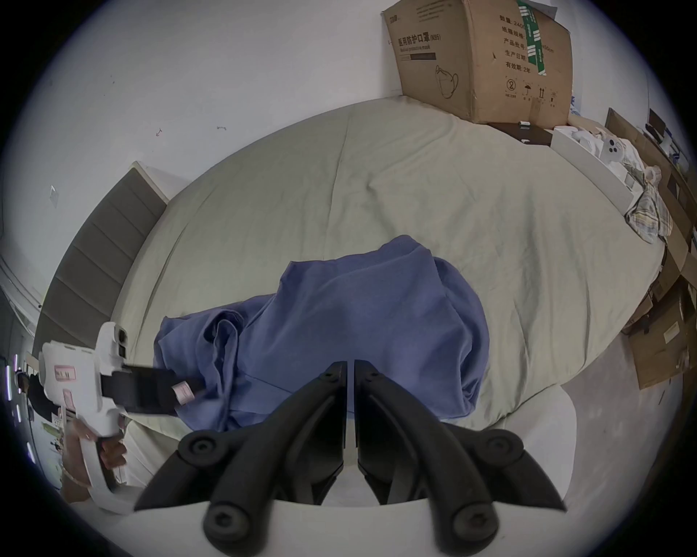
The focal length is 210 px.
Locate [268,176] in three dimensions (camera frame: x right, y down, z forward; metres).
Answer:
(-0.207, -0.266, 0.468)

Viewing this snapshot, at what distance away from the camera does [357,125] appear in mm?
527

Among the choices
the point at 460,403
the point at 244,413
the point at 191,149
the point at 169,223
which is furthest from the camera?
the point at 191,149

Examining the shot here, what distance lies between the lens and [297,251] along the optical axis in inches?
11.08

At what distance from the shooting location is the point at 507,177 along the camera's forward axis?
26.2 cm

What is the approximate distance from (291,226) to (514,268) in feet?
1.045

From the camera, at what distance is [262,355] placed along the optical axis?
202mm

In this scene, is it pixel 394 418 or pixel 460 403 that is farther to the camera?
pixel 460 403

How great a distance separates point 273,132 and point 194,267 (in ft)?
2.854

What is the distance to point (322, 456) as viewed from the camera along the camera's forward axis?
0.063 m

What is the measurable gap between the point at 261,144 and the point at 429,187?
798 millimetres

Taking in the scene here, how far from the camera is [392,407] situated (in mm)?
66

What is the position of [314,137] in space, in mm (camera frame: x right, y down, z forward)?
(-107, -455, 557)

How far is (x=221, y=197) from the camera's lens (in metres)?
0.507

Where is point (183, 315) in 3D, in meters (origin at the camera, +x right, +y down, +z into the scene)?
(-0.295, 0.065, 0.288)

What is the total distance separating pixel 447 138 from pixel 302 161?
355 millimetres

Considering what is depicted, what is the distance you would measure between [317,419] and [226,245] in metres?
0.382

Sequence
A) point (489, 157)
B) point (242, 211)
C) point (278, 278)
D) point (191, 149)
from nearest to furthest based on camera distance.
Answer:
point (278, 278) → point (489, 157) → point (242, 211) → point (191, 149)

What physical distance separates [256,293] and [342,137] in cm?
48.3

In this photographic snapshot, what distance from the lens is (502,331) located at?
0.159m

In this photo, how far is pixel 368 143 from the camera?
0.423 m
